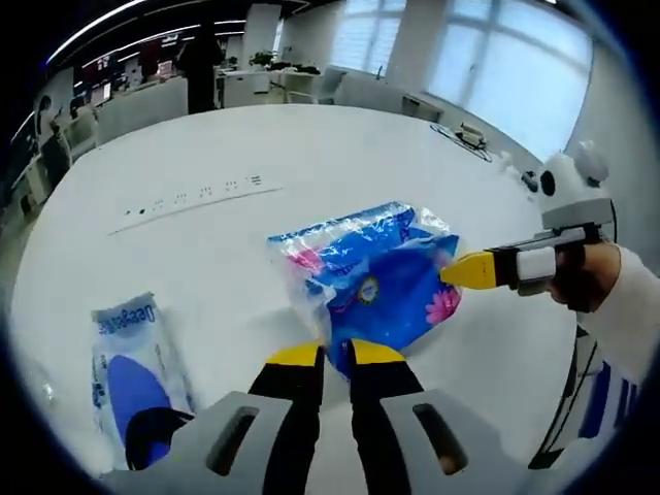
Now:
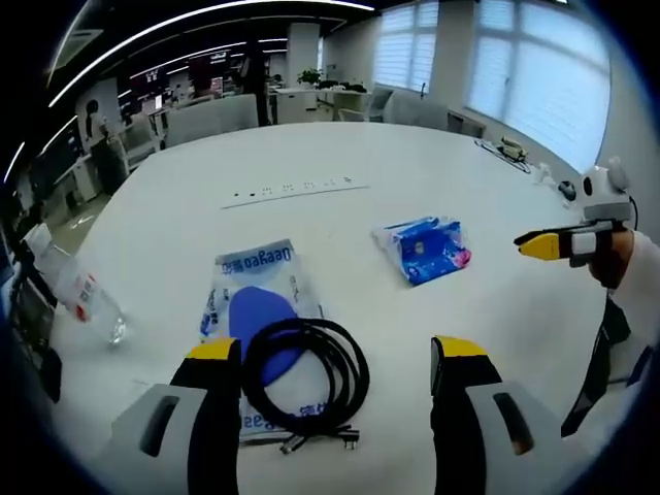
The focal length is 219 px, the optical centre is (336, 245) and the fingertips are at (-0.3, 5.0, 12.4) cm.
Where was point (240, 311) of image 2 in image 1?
[117, 386]
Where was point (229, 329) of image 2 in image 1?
[112, 406]
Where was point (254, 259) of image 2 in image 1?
[119, 319]
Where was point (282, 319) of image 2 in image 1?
[147, 407]
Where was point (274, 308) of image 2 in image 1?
[146, 386]
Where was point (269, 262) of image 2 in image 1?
[135, 323]
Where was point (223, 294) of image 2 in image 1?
[101, 361]
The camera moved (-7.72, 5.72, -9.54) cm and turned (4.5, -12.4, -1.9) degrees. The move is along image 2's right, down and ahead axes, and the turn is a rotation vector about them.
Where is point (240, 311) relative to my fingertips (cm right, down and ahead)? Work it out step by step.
Same point in image 1: (117, 386)
Lens distortion: too large to triangulate
Estimated depth ≈ 20.7 cm
Right of the camera ≈ -10.0 cm
Down from the camera ≈ 7.0 cm
From the fingertips = (right, down, depth) − fingertips = (-10.0, 7.0, 20.7) − (-0.3, 5.0, 12.4) = (-9.7, 2.0, 8.3) cm
Between the fingers? no
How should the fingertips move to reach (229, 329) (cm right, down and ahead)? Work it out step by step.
Same point in image 1: (112, 406)
Lens distortion: too large to triangulate
Estimated depth ≈ 19.3 cm
Right of the camera ≈ -10.9 cm
Down from the camera ≈ 8.6 cm
From the fingertips = (right, down, depth) − fingertips = (-10.9, 8.6, 19.3) − (-0.3, 5.0, 12.4) = (-10.6, 3.6, 6.9) cm
Between the fingers? no
